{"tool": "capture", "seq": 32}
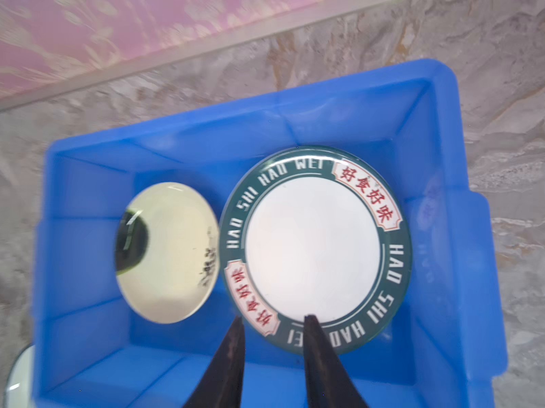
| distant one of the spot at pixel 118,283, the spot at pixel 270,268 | The spot at pixel 118,283. |
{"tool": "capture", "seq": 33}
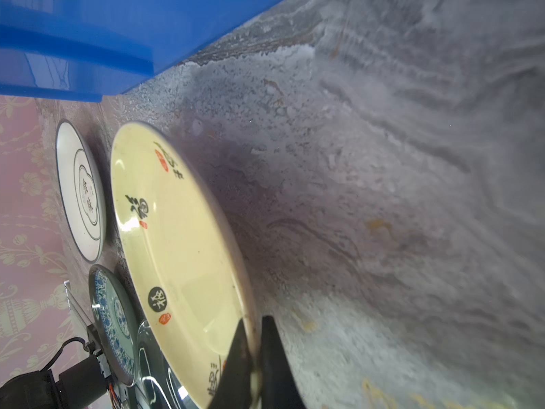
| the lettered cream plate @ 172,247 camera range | 15.3 cm. |
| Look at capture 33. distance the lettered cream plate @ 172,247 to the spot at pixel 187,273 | 2.0 cm. |
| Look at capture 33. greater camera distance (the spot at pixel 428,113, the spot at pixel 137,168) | The spot at pixel 137,168. |
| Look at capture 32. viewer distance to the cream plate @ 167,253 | 28.5 cm. |
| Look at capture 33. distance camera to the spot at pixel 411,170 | 8.5 cm. |
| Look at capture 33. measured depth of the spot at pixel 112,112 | 22.0 cm. |
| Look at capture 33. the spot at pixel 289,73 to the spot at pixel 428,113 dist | 5.7 cm. |
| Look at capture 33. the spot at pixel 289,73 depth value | 10.4 cm. |
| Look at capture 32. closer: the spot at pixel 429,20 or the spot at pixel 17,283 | The spot at pixel 429,20. |
